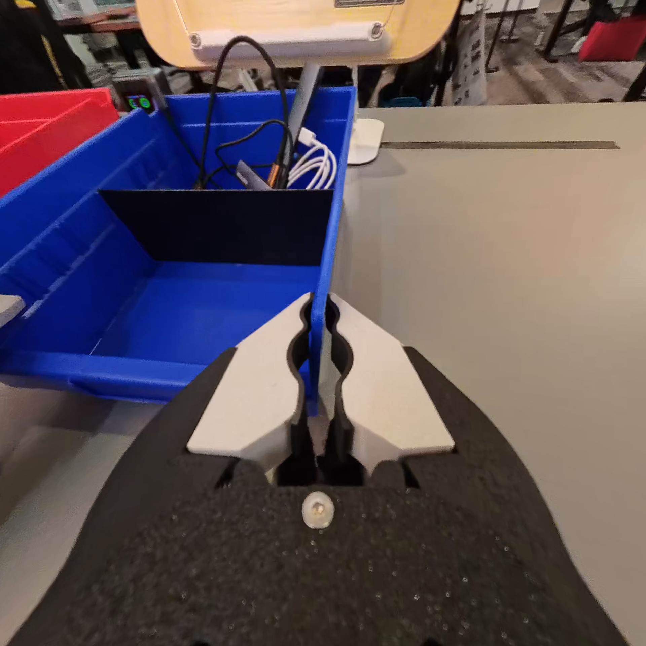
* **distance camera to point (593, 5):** 268 cm
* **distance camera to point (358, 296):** 24 cm
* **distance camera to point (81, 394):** 20 cm
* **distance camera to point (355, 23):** 27 cm
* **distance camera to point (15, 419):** 19 cm
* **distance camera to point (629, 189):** 30 cm
